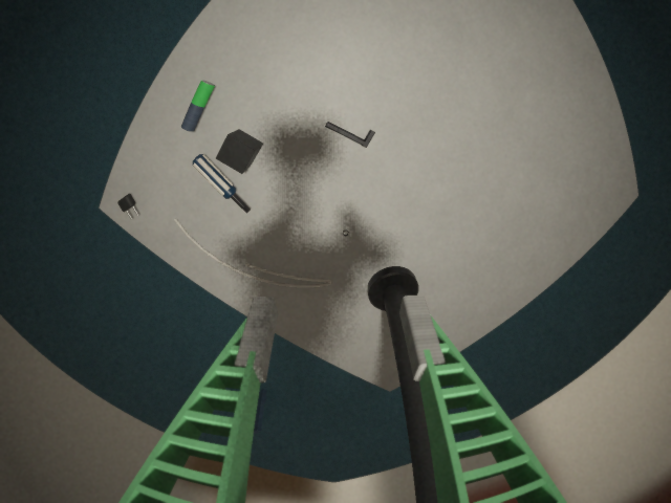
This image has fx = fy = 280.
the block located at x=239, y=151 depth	311 mm
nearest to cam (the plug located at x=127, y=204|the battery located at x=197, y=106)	the battery
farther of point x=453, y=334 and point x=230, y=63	point x=453, y=334
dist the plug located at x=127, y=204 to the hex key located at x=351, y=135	373 mm
